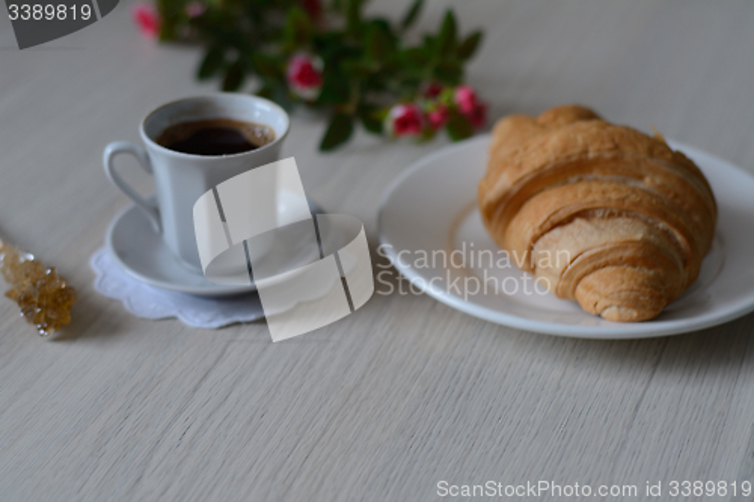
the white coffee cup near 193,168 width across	7.2cm
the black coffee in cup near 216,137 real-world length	5.5cm
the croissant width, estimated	8.0cm
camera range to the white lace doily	47.1cm
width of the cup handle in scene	1.9cm
